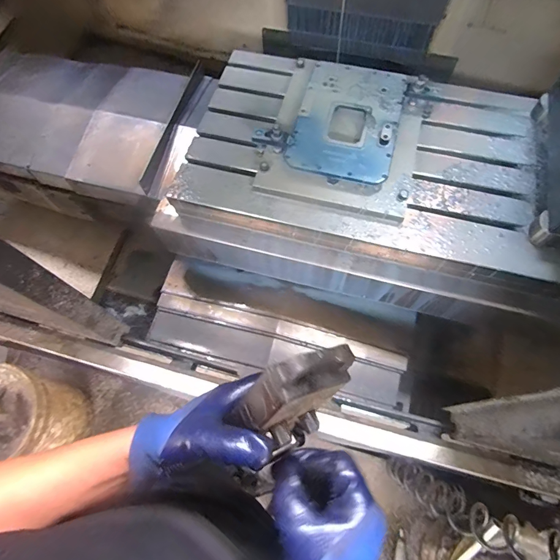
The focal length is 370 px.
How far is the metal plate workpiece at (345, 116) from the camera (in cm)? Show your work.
Edge pixels: (356, 67), (333, 178)
Physical size: about 30.3 cm
Size in the image = sqrt((356 - 333)^2 + (178 - 67)^2) = 113 px
Distance = focal length * physical size / size in the image = 370 * 30.3 / 113 = 99.2 cm
